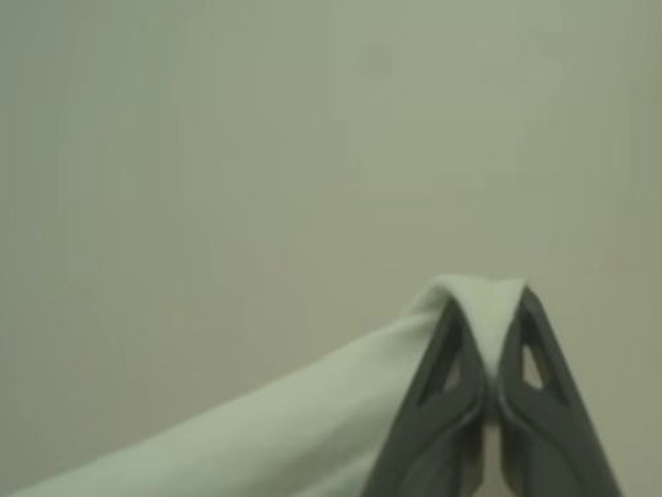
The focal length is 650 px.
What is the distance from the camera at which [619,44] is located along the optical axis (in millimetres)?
305

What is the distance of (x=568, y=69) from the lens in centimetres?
31.2

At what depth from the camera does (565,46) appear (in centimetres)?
31.3

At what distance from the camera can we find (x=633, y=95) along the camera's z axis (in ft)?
0.990
